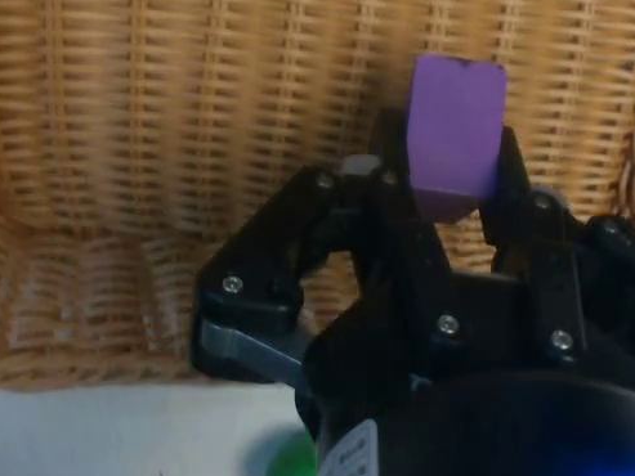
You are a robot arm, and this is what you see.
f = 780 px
> How far do you reckon the surface at (117, 376) is from the surface at (304, 182)? Answer in centimetres. Answer in JSON.
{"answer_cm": 10.2}
> In this photo, does the surface at (370, 126) lie less than 20 cm from the point the shot was taken from? Answer in JSON.
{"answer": false}
> The surface at (493, 133) is how far from the camera? Answer in centimetres. Answer in JSON.
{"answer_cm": 21.5}
> Range to the surface at (598, 196)? Answer in centimetres. Answer in JSON.
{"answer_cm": 30.6}
> The surface at (371, 450) and the surface at (490, 341): which is further from the camera? Answer in JSON.
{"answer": "surface at (490, 341)"}
